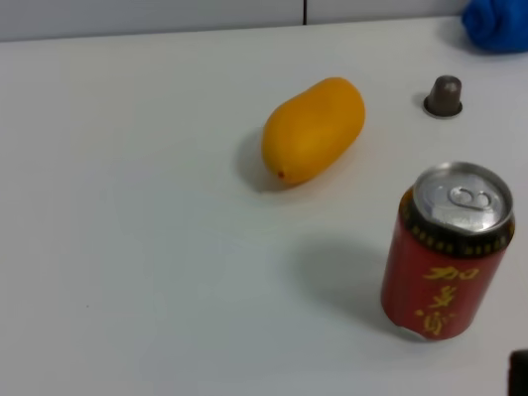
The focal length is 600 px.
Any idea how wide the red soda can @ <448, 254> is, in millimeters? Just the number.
64
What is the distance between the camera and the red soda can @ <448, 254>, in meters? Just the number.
0.336
